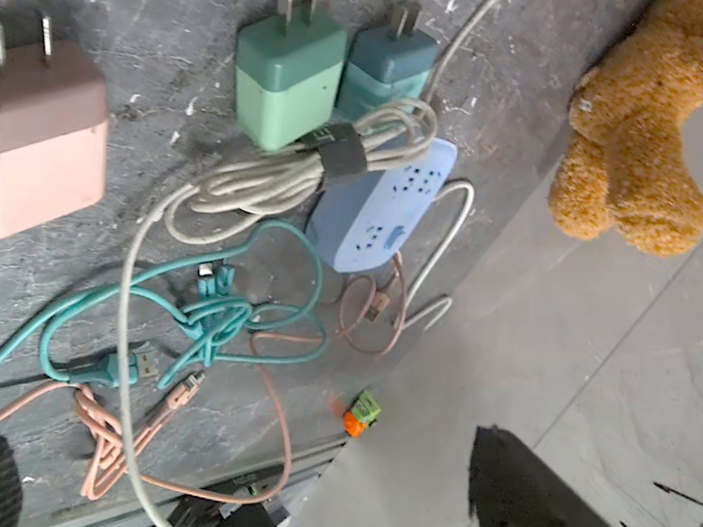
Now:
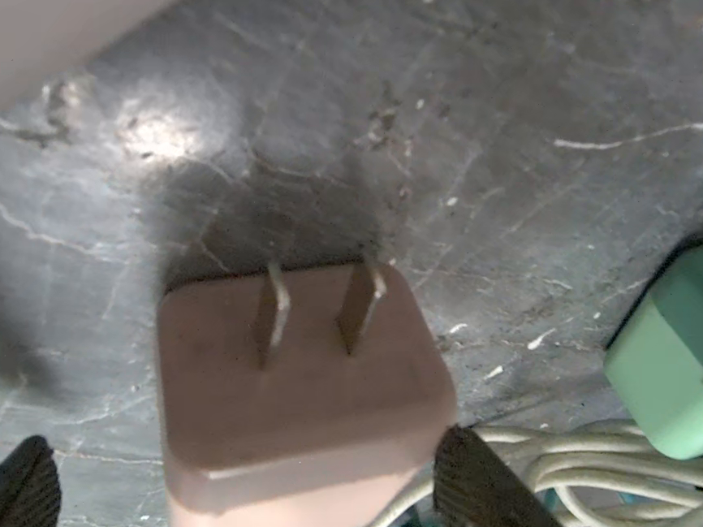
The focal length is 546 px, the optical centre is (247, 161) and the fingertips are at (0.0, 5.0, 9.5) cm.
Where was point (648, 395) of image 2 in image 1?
[252, 122]
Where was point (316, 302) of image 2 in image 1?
[26, 55]
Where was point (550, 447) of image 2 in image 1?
[217, 173]
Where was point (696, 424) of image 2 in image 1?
[268, 119]
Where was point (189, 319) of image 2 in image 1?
out of view
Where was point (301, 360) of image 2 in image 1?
[22, 73]
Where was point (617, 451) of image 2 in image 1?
[254, 166]
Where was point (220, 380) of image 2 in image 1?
out of view
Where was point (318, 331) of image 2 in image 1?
[29, 63]
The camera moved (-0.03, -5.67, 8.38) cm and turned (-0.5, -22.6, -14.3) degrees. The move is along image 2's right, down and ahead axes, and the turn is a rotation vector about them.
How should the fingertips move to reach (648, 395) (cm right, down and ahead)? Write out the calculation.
Same point in image 1: (252, 122)
Lens distortion: small
Without the rotation = (252, 122) rotated by (0.5, 22.6, 14.3) degrees = (489, 145)
Parallax in y = 145 - 395 = -250 px
Pixels from centre = 145 - 161 = -16 px
Depth = (focal length * move down - pixels from centre * move ahead) / parallax = (546 * (-5.67) - (-16) * 8.38) / (-250) = (-3095.82 - (-134.08)) / (-250) = -2961.74 / (-250) = 11.8 cm
Right of the camera ~ 8.7 cm
Down from the camera ~ 4.8 cm
Offset = (right, down, depth) - fingertips = (8.7, 4.8, 11.8) - (0.0, 5.0, 9.5) = (8.7, -0.2, 2.3) cm
Would closing now pinch that exact spot? no
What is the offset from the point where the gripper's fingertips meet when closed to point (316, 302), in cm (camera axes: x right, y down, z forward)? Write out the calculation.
Same point in image 1: (26, 55)
Lens distortion: small, but non-square pixels can throw off triangulation
Estimated depth ~ 8.3 cm
Right of the camera ~ 1.1 cm
Down from the camera ~ 2.0 cm
Offset = (right, down, depth) - fingertips = (1.1, 2.0, 8.3) - (0.0, 5.0, 9.5) = (1.1, -3.0, -1.2) cm
Would closing now pinch that exact spot? no
